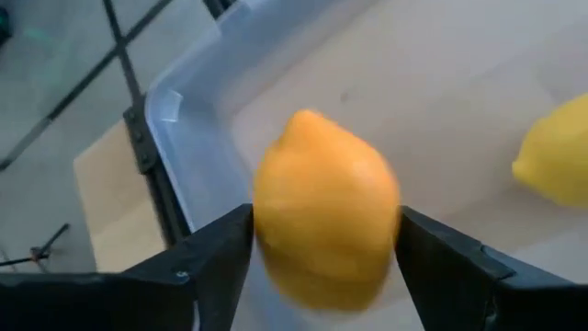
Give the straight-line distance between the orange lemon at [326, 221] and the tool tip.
The Euclidean distance from the gripper fingertips to the orange lemon at [326, 221] is 25 mm.
